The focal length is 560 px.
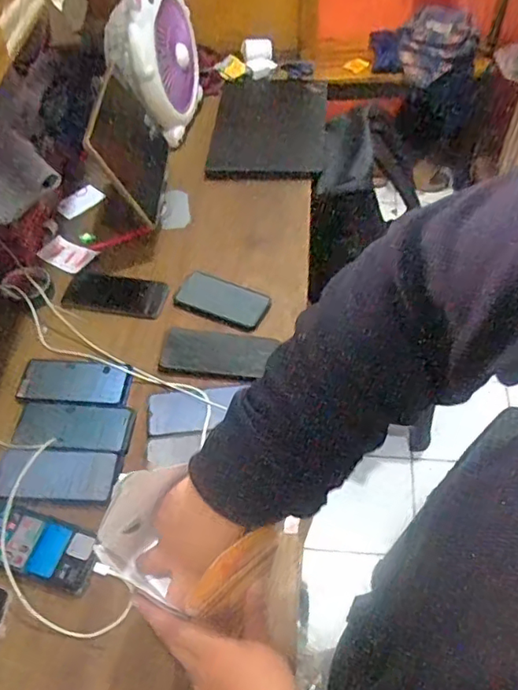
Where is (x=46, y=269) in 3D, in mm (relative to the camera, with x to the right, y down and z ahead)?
(-345, -113, 928)

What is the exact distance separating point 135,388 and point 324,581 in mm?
819

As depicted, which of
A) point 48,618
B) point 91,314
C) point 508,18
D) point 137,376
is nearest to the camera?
point 48,618

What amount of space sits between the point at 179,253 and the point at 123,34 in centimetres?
37.3

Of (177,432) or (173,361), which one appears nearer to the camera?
(177,432)

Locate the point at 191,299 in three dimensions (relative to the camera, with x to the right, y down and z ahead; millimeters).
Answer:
(-106, -62, 887)

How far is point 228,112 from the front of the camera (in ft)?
4.136

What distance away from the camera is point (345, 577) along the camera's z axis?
131.7 cm

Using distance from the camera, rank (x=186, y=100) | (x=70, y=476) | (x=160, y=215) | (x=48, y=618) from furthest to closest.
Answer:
(x=186, y=100)
(x=160, y=215)
(x=70, y=476)
(x=48, y=618)

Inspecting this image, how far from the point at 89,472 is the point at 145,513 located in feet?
0.845

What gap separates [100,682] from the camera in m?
0.530

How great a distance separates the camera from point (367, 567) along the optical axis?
51.83 inches

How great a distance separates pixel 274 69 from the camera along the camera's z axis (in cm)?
127.1

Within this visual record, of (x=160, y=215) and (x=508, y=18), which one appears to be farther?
(x=508, y=18)

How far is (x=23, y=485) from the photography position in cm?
68.2

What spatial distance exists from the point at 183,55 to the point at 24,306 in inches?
22.49

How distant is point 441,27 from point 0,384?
149.3 cm

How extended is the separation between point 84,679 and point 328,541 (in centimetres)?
89.4

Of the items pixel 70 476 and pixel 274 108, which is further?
pixel 274 108

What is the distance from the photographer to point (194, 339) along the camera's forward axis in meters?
0.850

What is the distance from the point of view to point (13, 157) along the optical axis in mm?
980

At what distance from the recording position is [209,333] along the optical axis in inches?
33.58

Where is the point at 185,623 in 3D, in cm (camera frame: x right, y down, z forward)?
(-5.8, 22.1, 40.7)
